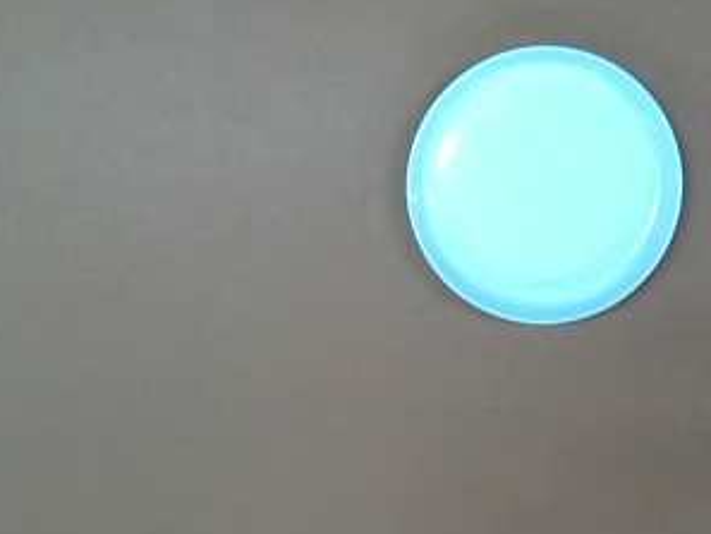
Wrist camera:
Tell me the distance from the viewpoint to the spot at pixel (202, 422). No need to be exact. 694 mm
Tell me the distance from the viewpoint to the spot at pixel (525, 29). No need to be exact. 633 mm
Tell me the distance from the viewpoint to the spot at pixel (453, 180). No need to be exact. 638 mm
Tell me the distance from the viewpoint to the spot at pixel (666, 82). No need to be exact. 619 mm
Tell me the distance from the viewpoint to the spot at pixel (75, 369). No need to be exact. 707 mm
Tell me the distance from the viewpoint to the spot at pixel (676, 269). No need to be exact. 627 mm
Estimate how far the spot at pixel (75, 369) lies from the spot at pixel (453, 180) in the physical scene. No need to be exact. 309 mm
